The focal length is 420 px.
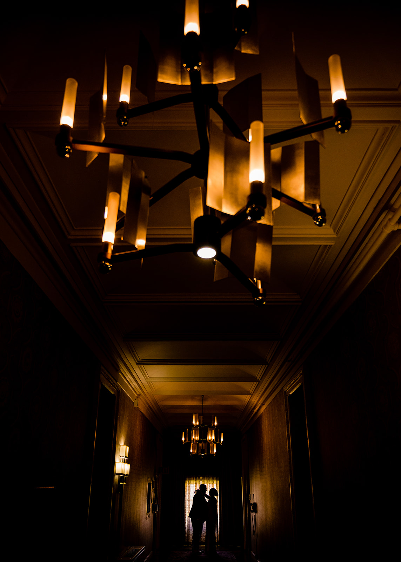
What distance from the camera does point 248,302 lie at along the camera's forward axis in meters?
5.00

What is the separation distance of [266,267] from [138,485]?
358 inches

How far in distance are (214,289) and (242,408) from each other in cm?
840

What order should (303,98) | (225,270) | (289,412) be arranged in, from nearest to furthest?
(303,98), (225,270), (289,412)

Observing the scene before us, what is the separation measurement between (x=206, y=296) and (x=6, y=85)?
3084 mm

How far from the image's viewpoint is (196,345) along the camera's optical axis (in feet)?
23.9

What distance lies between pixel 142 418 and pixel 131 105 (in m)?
9.32

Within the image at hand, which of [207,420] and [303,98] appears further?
[207,420]

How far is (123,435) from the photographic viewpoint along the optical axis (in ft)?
26.1

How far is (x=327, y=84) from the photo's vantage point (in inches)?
97.6

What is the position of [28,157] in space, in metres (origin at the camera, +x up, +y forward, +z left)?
(0.86, 2.91, 1.19)

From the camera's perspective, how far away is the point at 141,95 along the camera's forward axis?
2.50 m

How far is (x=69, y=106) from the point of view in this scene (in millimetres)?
1479

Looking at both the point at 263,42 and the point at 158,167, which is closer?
the point at 263,42

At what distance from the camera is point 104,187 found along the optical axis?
3424 mm

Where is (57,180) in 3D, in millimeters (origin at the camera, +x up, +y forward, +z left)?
(778, 3238, 1105)

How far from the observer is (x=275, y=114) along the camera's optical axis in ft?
8.66

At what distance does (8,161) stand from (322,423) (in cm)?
448

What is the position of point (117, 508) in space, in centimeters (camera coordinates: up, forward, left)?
(-390, 717, 142)

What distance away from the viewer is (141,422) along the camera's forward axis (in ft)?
34.4

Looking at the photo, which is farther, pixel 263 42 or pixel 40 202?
pixel 40 202

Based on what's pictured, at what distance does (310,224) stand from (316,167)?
2.11 metres

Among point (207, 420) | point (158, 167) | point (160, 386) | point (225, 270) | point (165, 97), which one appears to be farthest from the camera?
point (207, 420)
